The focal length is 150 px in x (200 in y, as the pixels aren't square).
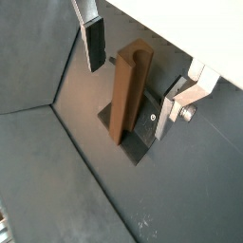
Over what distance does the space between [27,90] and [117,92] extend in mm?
347

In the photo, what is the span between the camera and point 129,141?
310 millimetres

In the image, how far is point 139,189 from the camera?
1.089 ft

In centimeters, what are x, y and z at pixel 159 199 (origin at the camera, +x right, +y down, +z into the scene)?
(8.4, 12.3, 30.9)

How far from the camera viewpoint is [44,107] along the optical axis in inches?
18.46

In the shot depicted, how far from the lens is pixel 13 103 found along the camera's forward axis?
1.478ft

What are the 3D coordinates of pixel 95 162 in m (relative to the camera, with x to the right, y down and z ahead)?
(-0.062, 0.082, 0.394)

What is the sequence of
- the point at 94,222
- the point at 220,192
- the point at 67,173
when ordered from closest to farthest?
the point at 220,192
the point at 94,222
the point at 67,173

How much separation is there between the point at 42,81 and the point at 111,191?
12.11 inches

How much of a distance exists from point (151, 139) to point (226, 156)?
12.8cm

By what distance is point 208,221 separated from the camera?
0.264 m

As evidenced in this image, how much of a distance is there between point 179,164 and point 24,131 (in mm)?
431

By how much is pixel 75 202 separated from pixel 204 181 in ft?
0.947

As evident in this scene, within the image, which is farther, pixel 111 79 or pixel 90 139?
pixel 90 139

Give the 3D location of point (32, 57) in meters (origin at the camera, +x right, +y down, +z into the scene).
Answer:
(-0.236, -0.132, 0.403)

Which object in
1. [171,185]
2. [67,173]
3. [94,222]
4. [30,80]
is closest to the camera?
[171,185]

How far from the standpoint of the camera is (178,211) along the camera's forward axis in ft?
0.951

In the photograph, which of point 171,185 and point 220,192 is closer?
point 220,192

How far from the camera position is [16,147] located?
41.9cm

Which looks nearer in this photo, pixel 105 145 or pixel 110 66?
pixel 110 66

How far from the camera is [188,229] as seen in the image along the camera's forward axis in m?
0.282

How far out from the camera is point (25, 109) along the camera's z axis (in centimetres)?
46.5

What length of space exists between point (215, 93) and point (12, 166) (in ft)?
1.619
